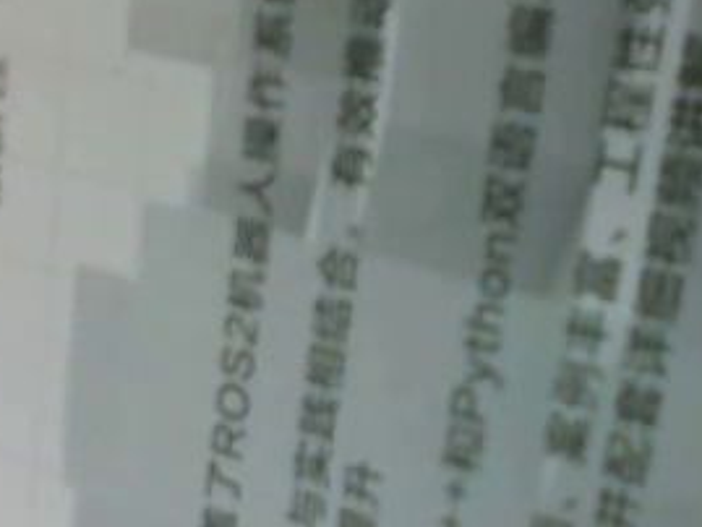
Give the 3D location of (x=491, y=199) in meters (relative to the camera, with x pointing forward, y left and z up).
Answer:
(0.123, -0.011, 0.005)

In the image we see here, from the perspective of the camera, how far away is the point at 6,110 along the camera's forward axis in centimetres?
14.5

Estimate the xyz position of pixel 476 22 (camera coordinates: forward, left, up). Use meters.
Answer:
(0.122, -0.010, 0.018)

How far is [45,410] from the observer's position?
0.146 meters

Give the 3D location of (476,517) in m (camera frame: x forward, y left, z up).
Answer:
(0.125, -0.010, -0.020)

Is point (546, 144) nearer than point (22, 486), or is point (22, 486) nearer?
point (546, 144)

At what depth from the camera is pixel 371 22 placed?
127 mm

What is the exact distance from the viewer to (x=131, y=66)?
0.452 feet

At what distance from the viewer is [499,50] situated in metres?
0.121

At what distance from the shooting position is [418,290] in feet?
0.413

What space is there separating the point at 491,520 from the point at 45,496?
0.147 feet

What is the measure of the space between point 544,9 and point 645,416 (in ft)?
0.102

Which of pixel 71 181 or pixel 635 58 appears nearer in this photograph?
pixel 635 58

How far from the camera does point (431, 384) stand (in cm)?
12.6

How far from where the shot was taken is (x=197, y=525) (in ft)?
0.454

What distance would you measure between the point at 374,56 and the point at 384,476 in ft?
0.110

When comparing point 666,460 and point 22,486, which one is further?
point 22,486

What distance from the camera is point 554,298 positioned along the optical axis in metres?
0.120
